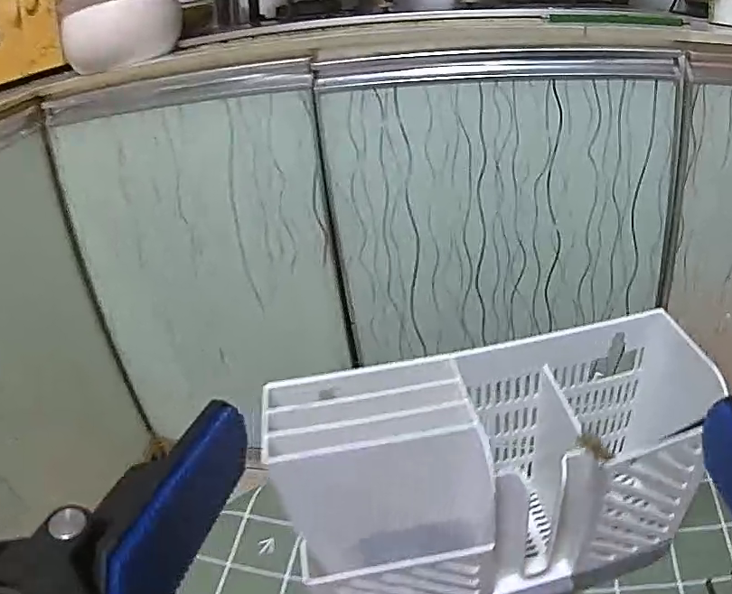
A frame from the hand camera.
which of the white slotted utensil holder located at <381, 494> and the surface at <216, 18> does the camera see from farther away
the surface at <216, 18>
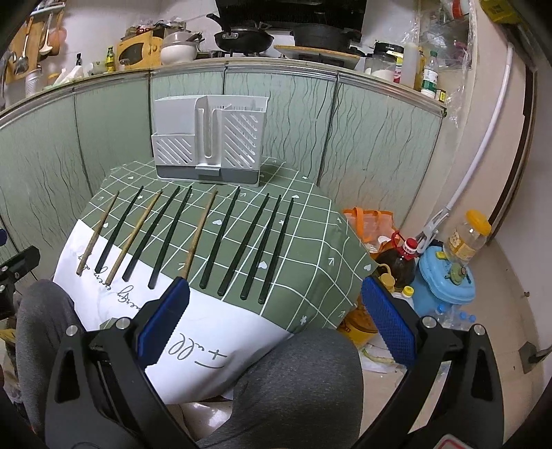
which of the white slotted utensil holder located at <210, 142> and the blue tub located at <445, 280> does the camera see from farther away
the blue tub
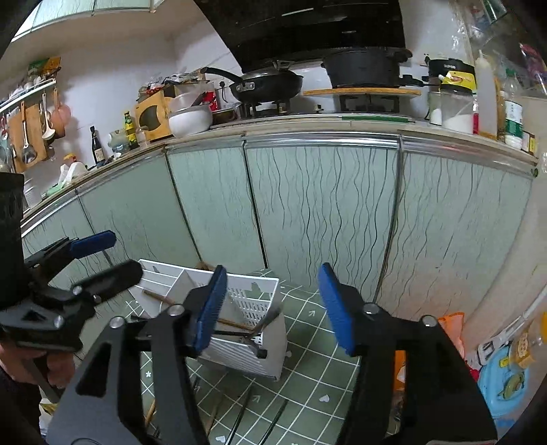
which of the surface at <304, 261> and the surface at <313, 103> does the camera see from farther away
the surface at <313, 103>
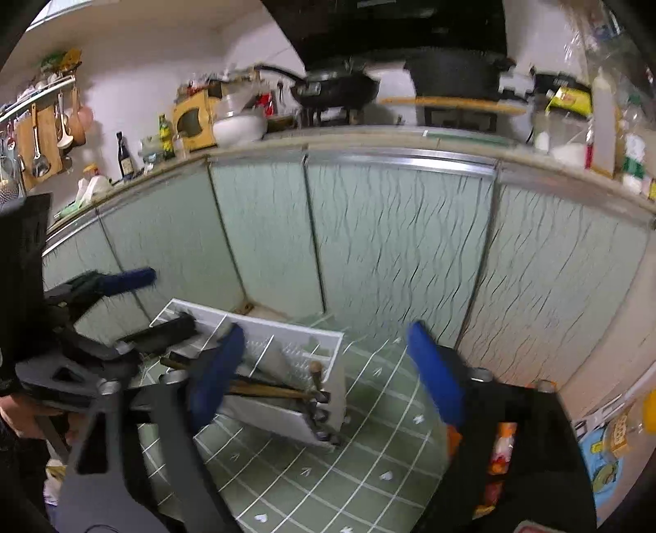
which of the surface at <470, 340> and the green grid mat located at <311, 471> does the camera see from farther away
the surface at <470, 340>
